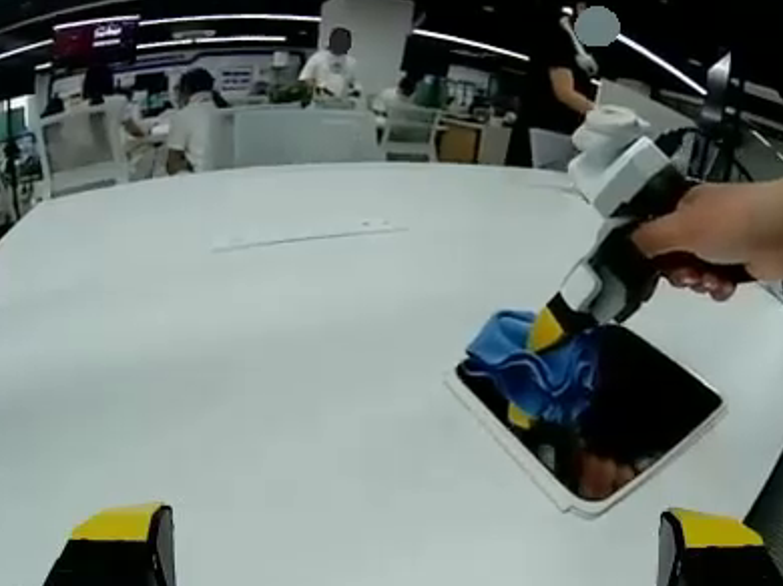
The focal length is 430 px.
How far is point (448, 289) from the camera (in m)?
0.50
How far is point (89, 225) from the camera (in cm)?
66.1
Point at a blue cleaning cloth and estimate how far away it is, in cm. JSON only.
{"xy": [551, 382], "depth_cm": 30.6}
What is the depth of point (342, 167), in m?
1.12
